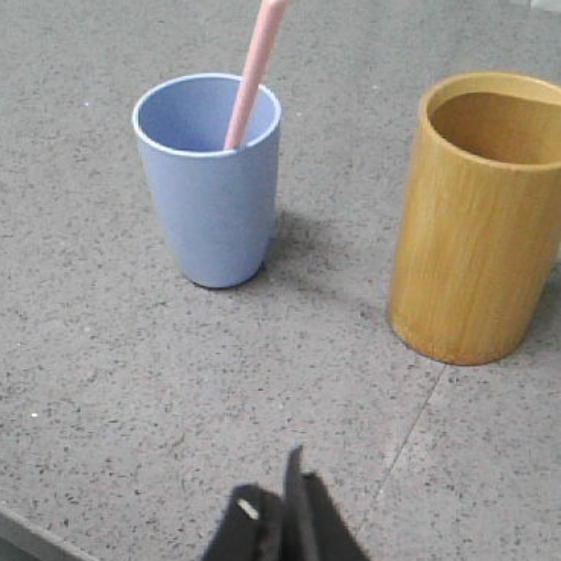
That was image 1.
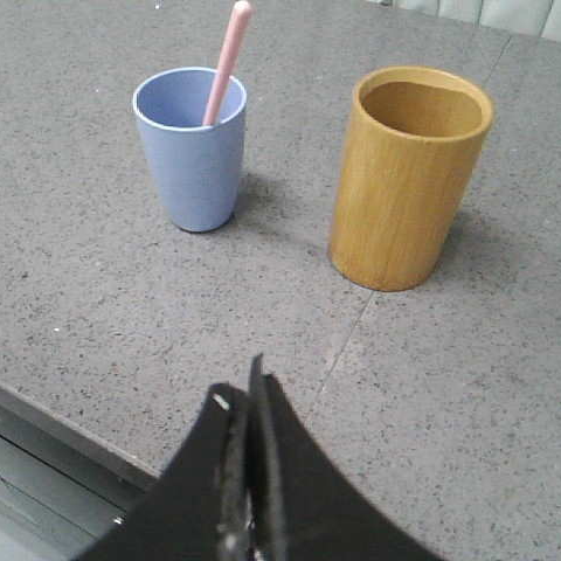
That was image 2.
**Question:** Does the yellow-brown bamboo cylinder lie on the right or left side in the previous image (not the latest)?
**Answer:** right

